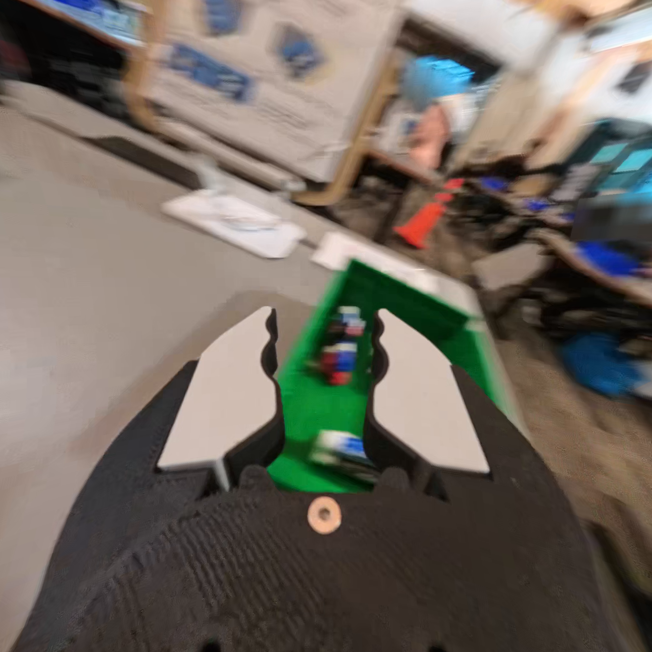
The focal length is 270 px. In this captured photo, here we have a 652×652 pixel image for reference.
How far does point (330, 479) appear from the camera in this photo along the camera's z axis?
0.268 metres

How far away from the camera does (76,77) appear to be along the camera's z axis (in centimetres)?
176.3

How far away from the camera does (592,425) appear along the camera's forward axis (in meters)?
1.808

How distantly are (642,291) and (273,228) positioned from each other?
241.0 cm

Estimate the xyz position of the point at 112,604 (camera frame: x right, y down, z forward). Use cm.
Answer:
(-3.1, 4.1, 4.0)

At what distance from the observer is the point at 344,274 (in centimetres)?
39.1

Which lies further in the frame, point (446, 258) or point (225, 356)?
point (446, 258)

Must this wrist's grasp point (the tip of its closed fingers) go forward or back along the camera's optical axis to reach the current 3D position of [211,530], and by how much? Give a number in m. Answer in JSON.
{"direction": "back", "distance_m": 0.098}

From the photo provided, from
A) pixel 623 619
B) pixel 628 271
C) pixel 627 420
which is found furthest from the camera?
pixel 627 420

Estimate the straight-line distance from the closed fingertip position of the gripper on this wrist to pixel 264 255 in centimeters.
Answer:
38.7

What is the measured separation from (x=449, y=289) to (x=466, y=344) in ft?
1.196

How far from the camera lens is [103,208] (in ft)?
1.404

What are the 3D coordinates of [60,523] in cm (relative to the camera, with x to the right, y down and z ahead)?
(-17.7, 13.2, 18.3)

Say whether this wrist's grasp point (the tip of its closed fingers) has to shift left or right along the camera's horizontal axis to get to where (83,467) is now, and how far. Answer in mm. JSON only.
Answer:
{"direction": "left", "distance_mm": 183}

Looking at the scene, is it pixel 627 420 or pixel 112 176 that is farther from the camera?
pixel 627 420

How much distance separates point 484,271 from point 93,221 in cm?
275.5

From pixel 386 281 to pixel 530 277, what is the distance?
2.375 metres

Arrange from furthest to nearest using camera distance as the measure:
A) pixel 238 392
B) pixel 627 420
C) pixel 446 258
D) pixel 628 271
pixel 446 258 → pixel 627 420 → pixel 628 271 → pixel 238 392

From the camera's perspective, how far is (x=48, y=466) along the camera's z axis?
200mm

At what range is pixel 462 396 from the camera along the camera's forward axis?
0.267 ft

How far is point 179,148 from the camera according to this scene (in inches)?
94.07

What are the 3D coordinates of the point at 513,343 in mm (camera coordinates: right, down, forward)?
(1544, 141, 2247)

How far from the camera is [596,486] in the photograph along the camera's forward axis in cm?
142.2

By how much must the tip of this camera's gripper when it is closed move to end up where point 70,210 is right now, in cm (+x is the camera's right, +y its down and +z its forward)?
(-37.2, -16.1, 25.3)

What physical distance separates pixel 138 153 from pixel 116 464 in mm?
780

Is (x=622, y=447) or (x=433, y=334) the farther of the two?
(x=622, y=447)

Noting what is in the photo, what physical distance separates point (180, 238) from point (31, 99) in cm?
55.9
